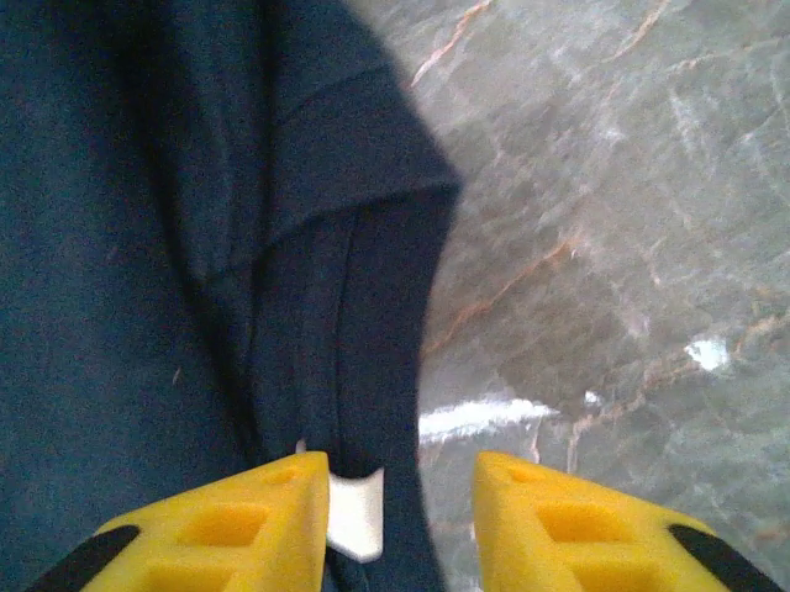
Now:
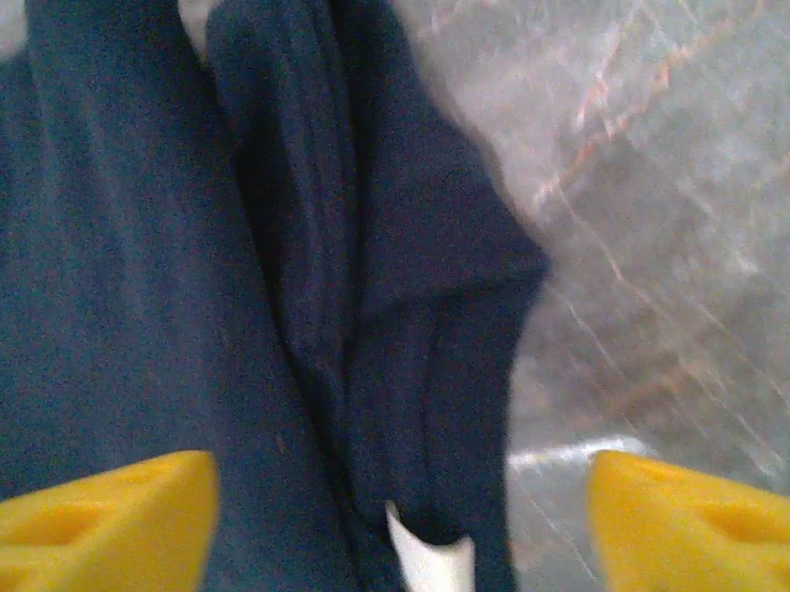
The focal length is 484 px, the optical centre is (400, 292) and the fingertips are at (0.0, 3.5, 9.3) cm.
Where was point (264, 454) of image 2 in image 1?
[157, 386]
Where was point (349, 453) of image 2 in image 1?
[254, 387]
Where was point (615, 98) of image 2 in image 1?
out of view
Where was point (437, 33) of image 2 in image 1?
out of view
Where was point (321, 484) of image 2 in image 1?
[221, 420]
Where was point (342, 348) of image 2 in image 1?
[250, 273]
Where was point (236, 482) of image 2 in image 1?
[124, 417]
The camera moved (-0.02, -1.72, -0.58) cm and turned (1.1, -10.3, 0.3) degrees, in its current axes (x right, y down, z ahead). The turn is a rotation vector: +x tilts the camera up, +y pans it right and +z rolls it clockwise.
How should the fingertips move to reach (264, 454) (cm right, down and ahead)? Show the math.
Match in image 1: (157, 386)
Lens distortion: small
Without the rotation = (157, 386) rotated by (-1.1, 10.3, -0.3) degrees = (258, 390)
Shift in y = 390 - 454 = -64 px
Pixels from centre = 390 - 292 = 98 px
Depth = (focal length * move down - pixels from centre * move ahead) / shift = (484 * (-1.72) - 98 * (-0.58)) / (-64) = (-832.48 - (-56.84)) / (-64) = -775.64 / (-64) = 12.1 cm
Right of the camera = (x - centre x) * depth / focal length = (264 - 400) * 12.1 / 484 = -3.4 cm
Down from the camera = (y - centre y) * depth / focal length = (454 - 292) * 12.1 / 484 = 4.0 cm
Offset = (right, down, depth) - fingertips = (-3.4, 4.0, 12.1) - (0.0, 3.5, 9.3) = (-3.4, 0.5, 2.8) cm
Between the fingers? no
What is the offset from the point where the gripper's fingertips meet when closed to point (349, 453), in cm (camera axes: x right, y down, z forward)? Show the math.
Match in image 1: (254, 387)
Lens distortion: small
Without the rotation = (254, 387) rotated by (-1.1, 10.3, -0.3) degrees = (345, 394)
Shift in y = 394 - 453 = -59 px
Pixels from centre = 394 - 292 = 102 px
Depth = (focal length * move down - pixels from centre * move ahead) / shift = (484 * (-1.72) - 102 * (-0.58)) / (-59) = (-832.48 - (-59.16)) / (-59) = -773.32 / (-59) = 13.1 cm
Right of the camera = (x - centre x) * depth / focal length = (349 - 400) * 13.1 / 484 = -1.4 cm
Down from the camera = (y - centre y) * depth / focal length = (453 - 292) * 13.1 / 484 = 4.4 cm
Offset = (right, down, depth) - fingertips = (-1.4, 4.4, 13.1) - (0.0, 3.5, 9.3) = (-1.4, 0.9, 3.8) cm
Between the fingers? no
